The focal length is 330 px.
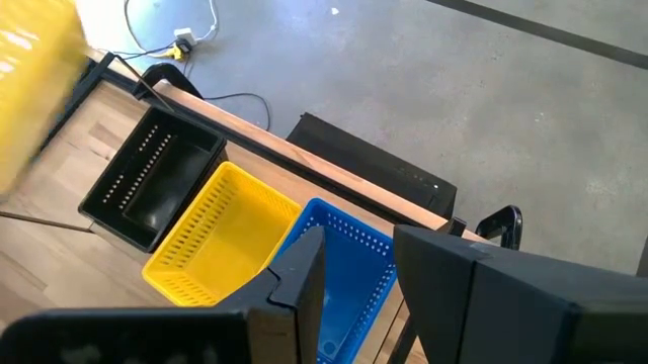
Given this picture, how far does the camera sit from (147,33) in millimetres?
1852

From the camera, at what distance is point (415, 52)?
1.656 metres

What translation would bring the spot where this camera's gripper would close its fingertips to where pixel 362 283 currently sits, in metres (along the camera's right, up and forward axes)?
(0.029, -0.101, 0.280)

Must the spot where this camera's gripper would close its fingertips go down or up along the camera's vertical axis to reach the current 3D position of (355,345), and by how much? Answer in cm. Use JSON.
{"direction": "down", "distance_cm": 13.5}

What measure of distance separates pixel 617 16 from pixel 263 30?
1.799m

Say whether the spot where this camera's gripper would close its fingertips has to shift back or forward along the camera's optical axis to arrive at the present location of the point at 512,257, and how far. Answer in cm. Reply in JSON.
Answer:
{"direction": "back", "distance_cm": 4.4}

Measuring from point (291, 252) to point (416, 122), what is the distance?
59.97 inches

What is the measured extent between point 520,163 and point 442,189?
769 millimetres

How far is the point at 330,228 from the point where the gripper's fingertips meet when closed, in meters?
0.295

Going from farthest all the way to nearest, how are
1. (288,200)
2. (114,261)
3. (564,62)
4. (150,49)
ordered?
(150,49)
(564,62)
(114,261)
(288,200)

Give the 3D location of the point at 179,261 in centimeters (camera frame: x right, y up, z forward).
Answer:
(-18.0, -9.4, 39.2)

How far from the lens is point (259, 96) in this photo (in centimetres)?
164.5

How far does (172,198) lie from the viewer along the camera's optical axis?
0.447 m

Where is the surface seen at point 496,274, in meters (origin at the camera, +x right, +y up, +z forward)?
(0.029, -0.016, 0.056)

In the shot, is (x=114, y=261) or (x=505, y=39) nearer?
(x=114, y=261)

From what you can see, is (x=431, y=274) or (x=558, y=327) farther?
(x=431, y=274)

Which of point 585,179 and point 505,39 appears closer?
point 585,179

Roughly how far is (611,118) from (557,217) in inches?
21.59

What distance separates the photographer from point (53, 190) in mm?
520

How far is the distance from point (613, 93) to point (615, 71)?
126 mm

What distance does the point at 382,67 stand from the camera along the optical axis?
164.1cm

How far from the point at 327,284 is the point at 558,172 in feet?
4.558

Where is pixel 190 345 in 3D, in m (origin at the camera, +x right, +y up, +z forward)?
(-0.015, -0.017, 0.035)

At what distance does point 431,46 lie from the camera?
1658mm

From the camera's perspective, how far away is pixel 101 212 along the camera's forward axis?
394 millimetres

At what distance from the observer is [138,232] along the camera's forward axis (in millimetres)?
399

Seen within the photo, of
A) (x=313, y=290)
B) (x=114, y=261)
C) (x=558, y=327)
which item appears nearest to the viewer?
(x=558, y=327)
